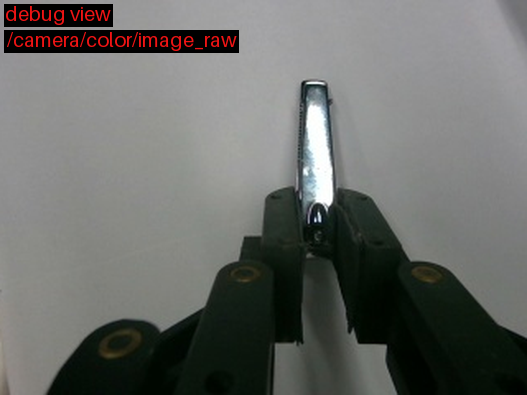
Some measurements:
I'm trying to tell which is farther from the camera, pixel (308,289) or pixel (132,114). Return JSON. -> {"answer": "pixel (132,114)"}
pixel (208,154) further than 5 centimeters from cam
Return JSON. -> {"answer": true}
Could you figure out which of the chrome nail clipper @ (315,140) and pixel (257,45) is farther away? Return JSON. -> {"answer": "pixel (257,45)"}
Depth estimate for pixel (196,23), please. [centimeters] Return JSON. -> {"answer_cm": 13.0}
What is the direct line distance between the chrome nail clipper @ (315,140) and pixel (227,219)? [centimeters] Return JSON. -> {"answer_cm": 3.9}
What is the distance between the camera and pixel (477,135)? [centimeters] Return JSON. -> {"answer_cm": 11.0}
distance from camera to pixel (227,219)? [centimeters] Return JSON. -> {"answer_cm": 11.8}
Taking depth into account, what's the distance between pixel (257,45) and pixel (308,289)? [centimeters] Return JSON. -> {"answer_cm": 8.4}
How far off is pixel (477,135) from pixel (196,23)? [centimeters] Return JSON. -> {"answer_cm": 10.4}
